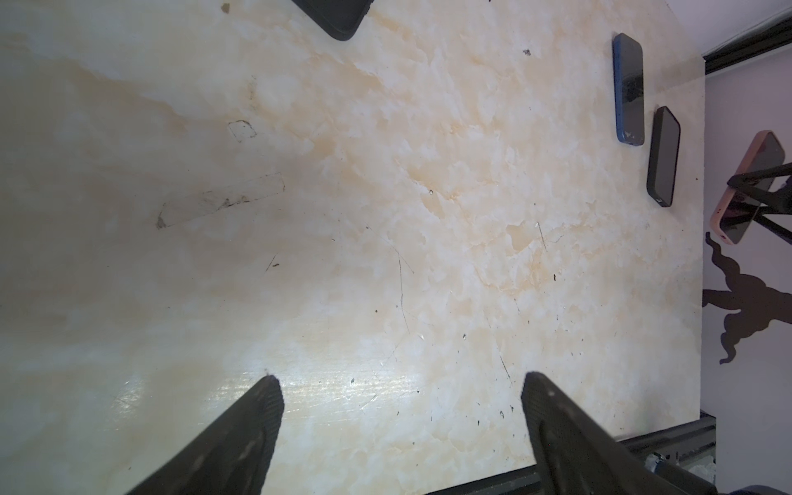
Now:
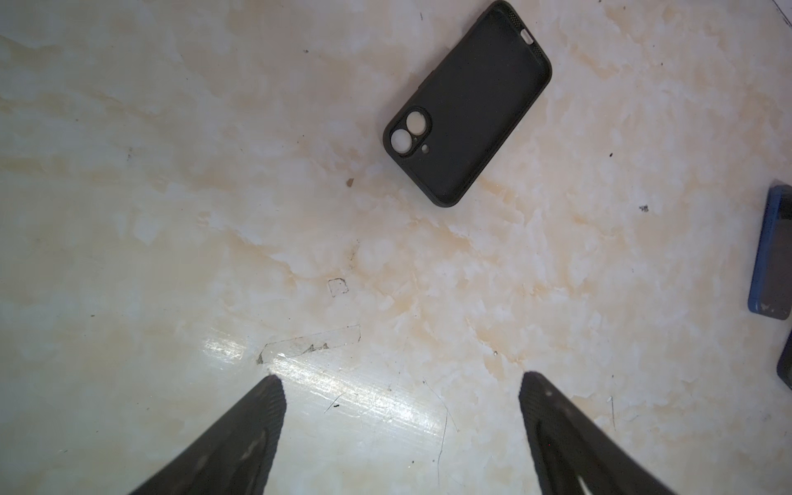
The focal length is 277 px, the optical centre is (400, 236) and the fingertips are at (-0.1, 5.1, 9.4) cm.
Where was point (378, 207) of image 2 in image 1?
[268, 39]
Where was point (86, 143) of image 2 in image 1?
out of view
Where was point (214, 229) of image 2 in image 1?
[42, 59]
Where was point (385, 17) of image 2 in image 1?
out of view
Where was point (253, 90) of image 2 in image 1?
out of view
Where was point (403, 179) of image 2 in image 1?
[291, 8]
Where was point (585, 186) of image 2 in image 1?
[474, 29]
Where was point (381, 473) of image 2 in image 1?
[345, 328]
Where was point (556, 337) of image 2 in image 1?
[481, 172]
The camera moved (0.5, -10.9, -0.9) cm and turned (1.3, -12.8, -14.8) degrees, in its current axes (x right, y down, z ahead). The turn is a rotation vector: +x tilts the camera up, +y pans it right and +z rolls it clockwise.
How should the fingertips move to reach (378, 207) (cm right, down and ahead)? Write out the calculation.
Same point in image 1: (268, 39)
Lens distortion: small
Without the rotation = (268, 39) rotated by (-1.3, 12.8, 14.8) degrees = (387, 41)
Shift in y = 41 - 207 = -166 px
Pixels from centre = 41 - 236 = -195 px
Depth = (focal length * move down - pixels from centre * move ahead) / shift = (277 * (-10.9) - (-195) * (-0.9)) / (-166) = (-3019.3 - 175.5) / (-166) = -3194.8 / (-166) = 19.2 cm
Right of the camera = (x - centre x) * depth / focal length = (378 - 400) * 19.2 / 277 = -1.5 cm
Down from the camera = (y - centre y) * depth / focal length = (207 - 236) * 19.2 / 277 = -2.0 cm
From the fingertips = (right, down, depth) - fingertips = (-1.5, -2.0, 19.2) - (-0.1, 5.1, 9.4) = (-1.4, -7.1, 9.8) cm
Would closing now pinch that exact spot? no
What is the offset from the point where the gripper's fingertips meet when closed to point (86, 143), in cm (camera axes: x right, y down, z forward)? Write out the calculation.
Same point in image 1: out of view, so can't triangulate
Estimated depth: about 15.6 cm
Right of the camera: about -17.7 cm
Down from the camera: about -4.9 cm
From the fingertips = (right, down, depth) - fingertips = (-17.7, -4.9, 15.6) - (-0.1, 5.1, 9.4) = (-17.6, -10.0, 6.2) cm
Would closing now pinch that exact spot? no
